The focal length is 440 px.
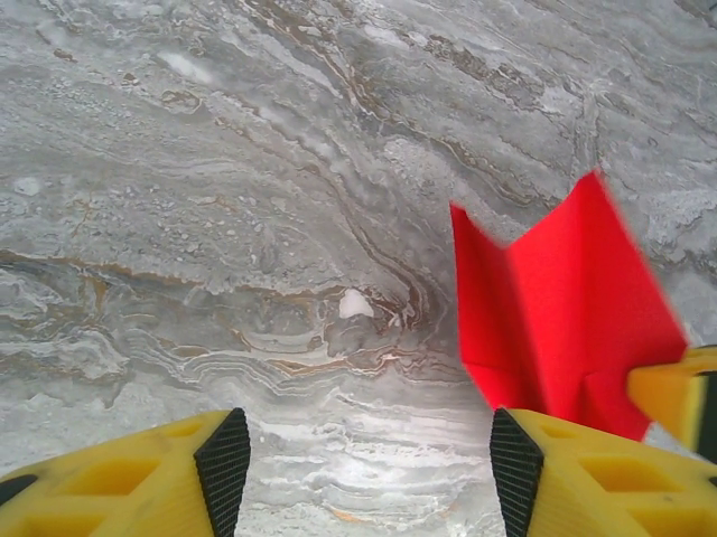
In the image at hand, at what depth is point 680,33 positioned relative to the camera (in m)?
0.539

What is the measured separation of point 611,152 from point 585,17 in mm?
173

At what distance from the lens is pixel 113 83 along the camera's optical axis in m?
0.250

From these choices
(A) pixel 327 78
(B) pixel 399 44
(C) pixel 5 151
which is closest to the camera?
(C) pixel 5 151

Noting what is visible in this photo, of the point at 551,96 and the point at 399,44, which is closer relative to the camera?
the point at 399,44

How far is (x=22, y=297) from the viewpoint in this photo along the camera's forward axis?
0.202 m

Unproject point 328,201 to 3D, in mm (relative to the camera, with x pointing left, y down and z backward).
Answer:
(22, -43, -279)

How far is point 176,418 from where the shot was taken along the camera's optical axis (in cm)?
21.0

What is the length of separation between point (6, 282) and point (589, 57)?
20.35 inches

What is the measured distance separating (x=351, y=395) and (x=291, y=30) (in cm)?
25.3

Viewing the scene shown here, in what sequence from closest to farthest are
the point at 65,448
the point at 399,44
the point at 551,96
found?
1. the point at 65,448
2. the point at 399,44
3. the point at 551,96

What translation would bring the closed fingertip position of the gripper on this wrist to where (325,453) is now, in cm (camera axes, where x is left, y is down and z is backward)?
(2.2, 6.2, -13.8)

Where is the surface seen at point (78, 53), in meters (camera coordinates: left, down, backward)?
(0.162, -0.123, -0.247)

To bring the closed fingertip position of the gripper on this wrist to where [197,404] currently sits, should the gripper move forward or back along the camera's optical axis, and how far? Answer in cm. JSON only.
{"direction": "forward", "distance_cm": 12.2}

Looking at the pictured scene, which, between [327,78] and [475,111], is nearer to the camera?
[327,78]

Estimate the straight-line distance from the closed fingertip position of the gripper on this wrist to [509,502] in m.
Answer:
0.030

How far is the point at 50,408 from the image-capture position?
0.193 m

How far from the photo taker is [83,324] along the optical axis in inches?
8.17

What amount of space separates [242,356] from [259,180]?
0.345 feet

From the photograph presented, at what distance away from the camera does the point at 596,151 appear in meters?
0.400

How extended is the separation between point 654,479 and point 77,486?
0.276 ft

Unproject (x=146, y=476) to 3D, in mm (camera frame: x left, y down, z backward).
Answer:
(35, 33, -70)

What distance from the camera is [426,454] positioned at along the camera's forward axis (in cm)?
25.1

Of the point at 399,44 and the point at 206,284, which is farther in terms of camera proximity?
the point at 399,44

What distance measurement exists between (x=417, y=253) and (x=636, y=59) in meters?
0.394

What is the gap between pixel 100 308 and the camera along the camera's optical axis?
0.697 feet

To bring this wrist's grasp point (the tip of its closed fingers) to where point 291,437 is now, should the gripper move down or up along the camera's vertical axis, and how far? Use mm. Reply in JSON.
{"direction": "down", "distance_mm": 52}
